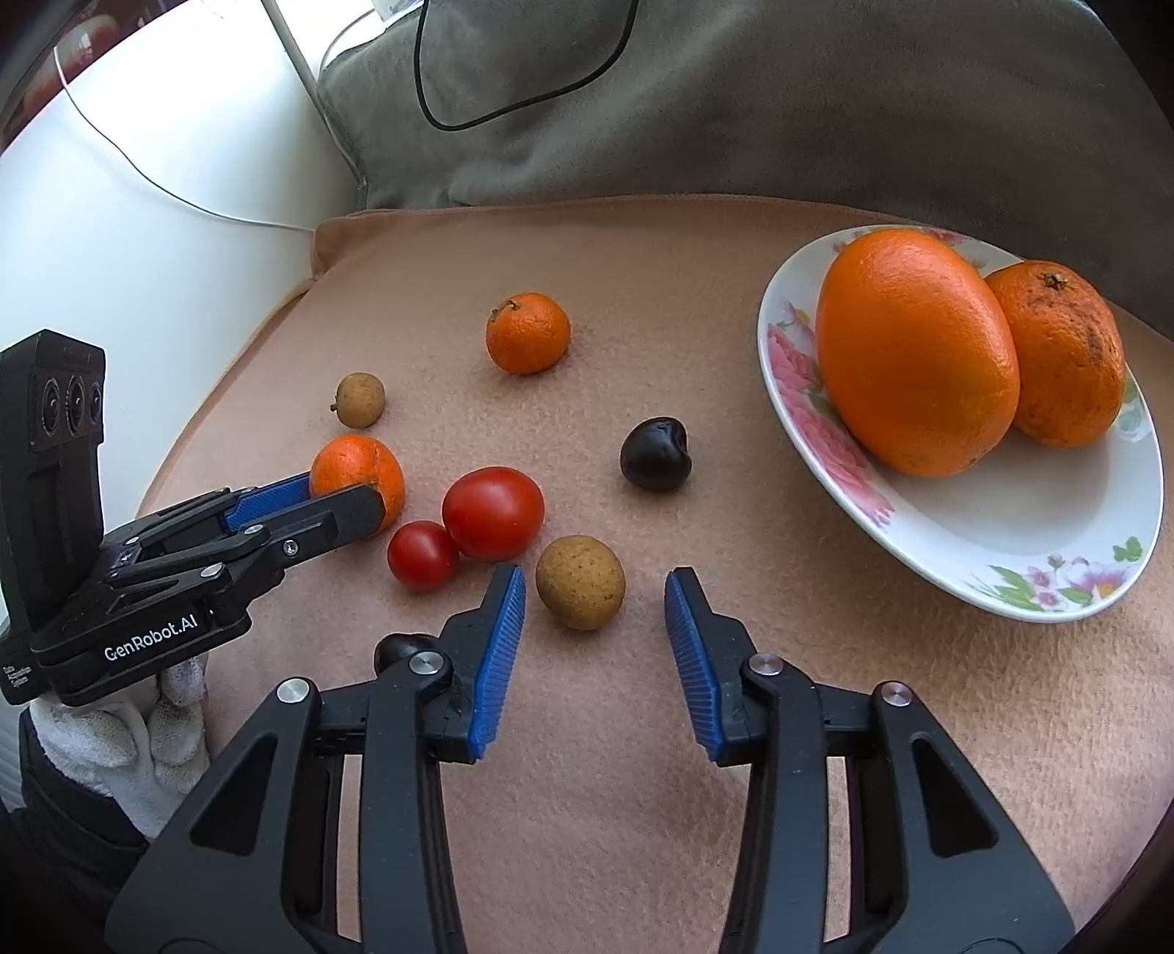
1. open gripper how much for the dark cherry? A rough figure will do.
Around 2 centimetres, I'd say.
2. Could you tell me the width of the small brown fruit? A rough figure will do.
My estimate is 3 centimetres.
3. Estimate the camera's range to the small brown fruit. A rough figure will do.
12 centimetres from the camera.
